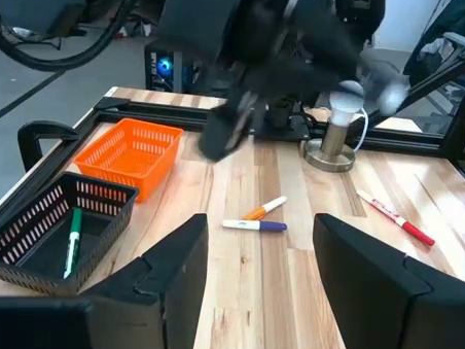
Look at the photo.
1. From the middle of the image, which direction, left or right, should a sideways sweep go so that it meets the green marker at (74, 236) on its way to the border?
Left
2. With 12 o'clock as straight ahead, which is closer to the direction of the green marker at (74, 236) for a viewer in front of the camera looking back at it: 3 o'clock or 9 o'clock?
3 o'clock
